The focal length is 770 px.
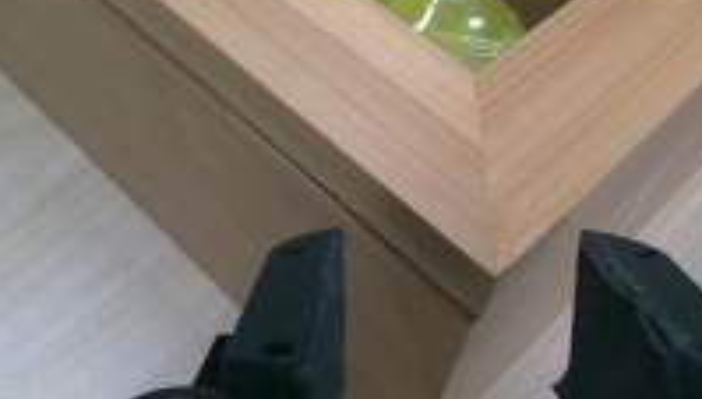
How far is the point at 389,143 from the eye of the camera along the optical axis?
103mm

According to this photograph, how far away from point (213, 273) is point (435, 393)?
0.075m

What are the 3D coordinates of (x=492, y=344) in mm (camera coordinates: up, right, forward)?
(-23, 22, 119)

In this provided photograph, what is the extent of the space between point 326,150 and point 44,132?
0.133 m

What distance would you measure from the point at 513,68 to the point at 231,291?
96 mm

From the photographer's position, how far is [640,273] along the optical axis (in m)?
0.089

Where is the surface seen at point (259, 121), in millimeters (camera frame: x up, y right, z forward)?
(11, -13, 115)

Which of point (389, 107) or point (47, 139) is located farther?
point (47, 139)

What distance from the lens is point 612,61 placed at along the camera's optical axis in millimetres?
112

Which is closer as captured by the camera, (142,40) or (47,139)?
(142,40)

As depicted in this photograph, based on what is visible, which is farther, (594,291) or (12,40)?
(12,40)

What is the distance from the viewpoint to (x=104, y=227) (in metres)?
0.194

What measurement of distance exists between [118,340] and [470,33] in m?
0.104

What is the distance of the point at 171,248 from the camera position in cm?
19.2

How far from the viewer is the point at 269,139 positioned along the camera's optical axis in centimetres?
11.6

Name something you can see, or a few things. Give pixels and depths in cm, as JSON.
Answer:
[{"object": "tea box", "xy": [269, 30], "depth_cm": 11.4}]

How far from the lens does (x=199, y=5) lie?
11.6cm

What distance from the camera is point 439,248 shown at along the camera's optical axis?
0.098m
